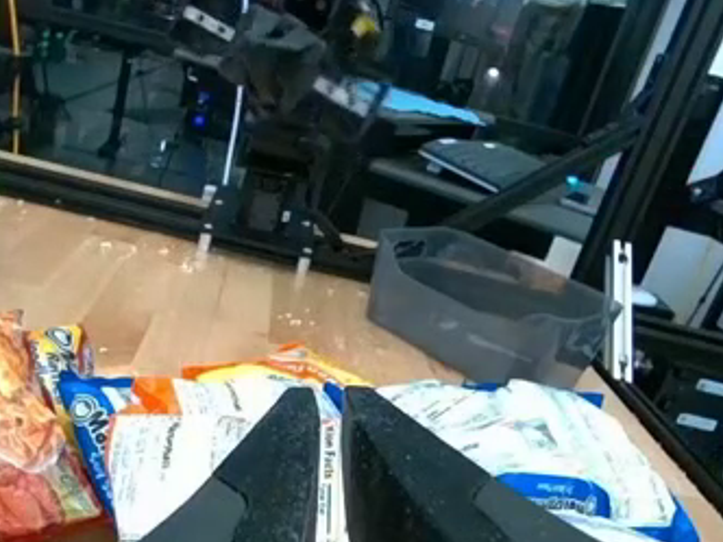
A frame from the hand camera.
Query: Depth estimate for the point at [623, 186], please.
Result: 30.2 inches
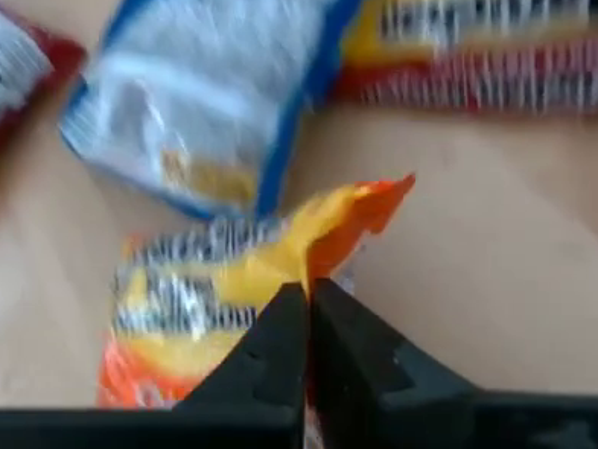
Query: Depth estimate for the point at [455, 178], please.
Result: 7.0 inches
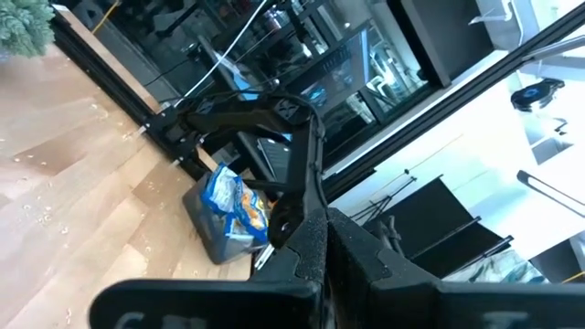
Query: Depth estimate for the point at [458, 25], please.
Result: 121.3 inches
